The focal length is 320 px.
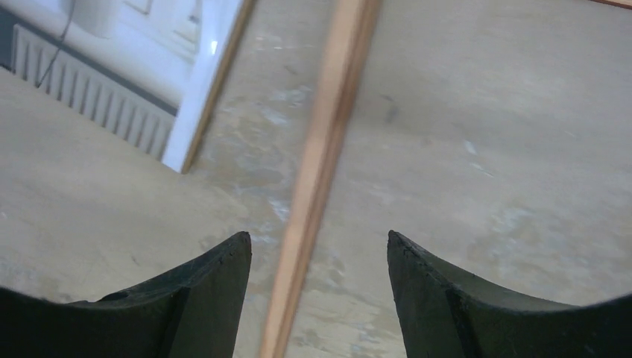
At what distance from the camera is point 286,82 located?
0.212 m

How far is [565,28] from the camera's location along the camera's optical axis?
170mm

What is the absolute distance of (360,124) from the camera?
21.3cm

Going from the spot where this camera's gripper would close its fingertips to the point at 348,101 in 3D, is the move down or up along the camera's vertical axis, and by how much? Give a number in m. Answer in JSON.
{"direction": "up", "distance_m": 0.079}

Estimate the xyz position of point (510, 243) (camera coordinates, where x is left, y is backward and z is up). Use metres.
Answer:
(-0.130, -0.222, -0.041)

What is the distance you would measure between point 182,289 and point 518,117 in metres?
0.199

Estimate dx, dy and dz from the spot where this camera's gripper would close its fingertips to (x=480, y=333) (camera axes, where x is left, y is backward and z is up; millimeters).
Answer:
(-33, 85, -3)

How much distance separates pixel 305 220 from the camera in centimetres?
24.0

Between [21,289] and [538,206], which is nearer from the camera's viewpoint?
[538,206]

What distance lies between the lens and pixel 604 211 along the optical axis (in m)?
0.201

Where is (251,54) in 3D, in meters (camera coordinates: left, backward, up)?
(0.046, -0.210, 0.084)

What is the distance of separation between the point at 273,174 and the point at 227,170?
0.122 feet

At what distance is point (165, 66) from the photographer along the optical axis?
222 mm

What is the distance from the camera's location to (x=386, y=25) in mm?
188

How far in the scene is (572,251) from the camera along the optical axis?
8.47 inches

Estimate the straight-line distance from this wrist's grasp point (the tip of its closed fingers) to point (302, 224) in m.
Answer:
0.094

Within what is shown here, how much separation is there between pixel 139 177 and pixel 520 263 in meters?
0.301

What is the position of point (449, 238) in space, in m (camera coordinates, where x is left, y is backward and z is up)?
(-0.091, -0.231, -0.039)

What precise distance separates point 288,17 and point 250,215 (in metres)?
0.146

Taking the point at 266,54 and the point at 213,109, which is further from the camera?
the point at 213,109

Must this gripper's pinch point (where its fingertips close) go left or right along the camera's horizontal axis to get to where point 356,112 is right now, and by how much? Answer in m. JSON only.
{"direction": "right", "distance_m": 0.024}

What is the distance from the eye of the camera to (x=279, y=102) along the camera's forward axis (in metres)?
0.219

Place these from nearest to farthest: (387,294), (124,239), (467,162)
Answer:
(467,162), (387,294), (124,239)

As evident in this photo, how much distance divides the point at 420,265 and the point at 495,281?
173 mm

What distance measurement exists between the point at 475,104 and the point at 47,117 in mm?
327

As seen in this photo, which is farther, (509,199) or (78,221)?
(78,221)

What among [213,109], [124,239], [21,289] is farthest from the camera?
[21,289]
